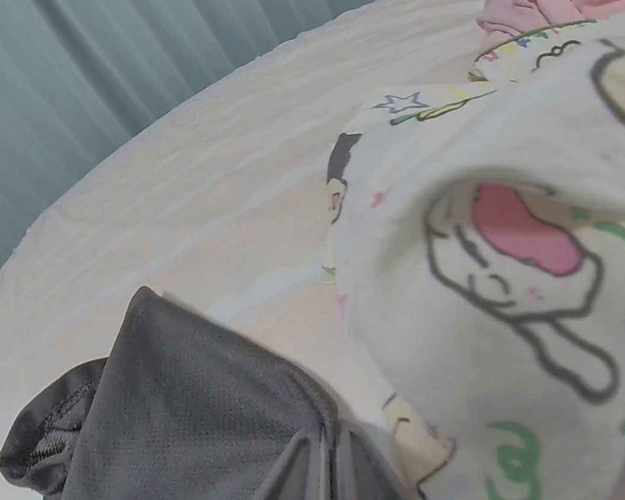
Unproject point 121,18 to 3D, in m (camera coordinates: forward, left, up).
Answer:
(0.856, 0.685, 0.837)

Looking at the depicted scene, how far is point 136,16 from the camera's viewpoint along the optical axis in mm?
866

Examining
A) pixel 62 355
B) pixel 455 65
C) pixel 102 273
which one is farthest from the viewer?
pixel 102 273

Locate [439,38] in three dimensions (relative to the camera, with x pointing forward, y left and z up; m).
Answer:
(0.276, -0.132, 0.225)

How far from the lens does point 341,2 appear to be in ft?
3.186

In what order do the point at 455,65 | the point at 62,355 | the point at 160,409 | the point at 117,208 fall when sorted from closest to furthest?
1. the point at 160,409
2. the point at 62,355
3. the point at 455,65
4. the point at 117,208

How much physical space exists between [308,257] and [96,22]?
134.1cm

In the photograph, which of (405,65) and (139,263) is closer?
(139,263)

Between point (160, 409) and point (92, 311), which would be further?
point (92, 311)

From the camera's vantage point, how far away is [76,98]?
98.7cm

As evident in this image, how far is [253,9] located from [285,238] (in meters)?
1.180

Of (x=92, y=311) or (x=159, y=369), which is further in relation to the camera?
(x=92, y=311)

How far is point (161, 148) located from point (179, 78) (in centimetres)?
79.4

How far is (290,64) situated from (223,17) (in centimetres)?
74.9

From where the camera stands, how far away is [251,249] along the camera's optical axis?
161 millimetres

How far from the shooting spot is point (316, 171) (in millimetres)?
185

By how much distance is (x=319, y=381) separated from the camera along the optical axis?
9.3 cm

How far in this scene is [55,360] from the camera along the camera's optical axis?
0.186 meters

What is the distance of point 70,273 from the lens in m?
0.293

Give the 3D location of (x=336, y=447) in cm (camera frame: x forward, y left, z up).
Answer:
(7.1, -0.6, -5.1)

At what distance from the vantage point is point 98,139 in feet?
3.654

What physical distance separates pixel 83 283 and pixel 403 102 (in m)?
0.301

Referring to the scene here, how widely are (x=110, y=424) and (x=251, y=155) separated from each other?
215 mm
